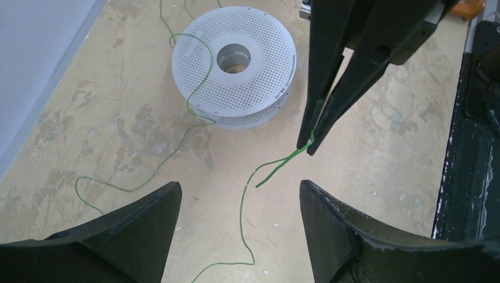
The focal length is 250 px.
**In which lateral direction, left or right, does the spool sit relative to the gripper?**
left

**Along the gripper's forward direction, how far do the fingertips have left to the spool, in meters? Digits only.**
0.230

